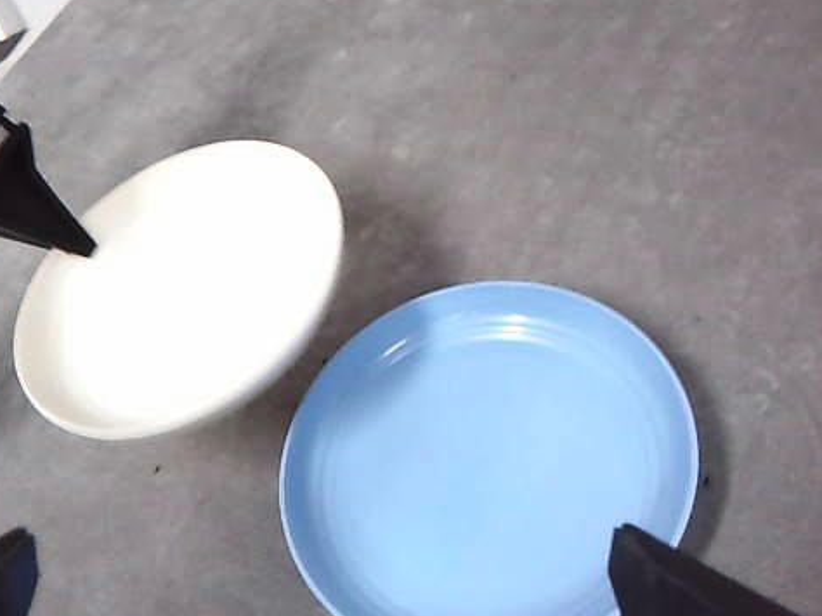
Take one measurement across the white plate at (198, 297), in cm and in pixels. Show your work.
Physical size: about 19.2 cm
Edges: (28, 395), (334, 191)
Size in pixels = sqrt((334 - 28)^2 + (395 - 191)^2) = 368 px
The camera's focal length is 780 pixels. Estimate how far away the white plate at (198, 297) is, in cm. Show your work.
Depth = focal length * physical size / size in pixels = 780 * 19.2 / 368 = 40.7 cm
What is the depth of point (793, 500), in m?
0.335
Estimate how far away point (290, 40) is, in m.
0.665
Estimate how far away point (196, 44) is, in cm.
72.0
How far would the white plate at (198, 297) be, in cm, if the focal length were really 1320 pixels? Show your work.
Depth = focal length * physical size / size in pixels = 1320 * 19.2 / 368 = 68.9 cm
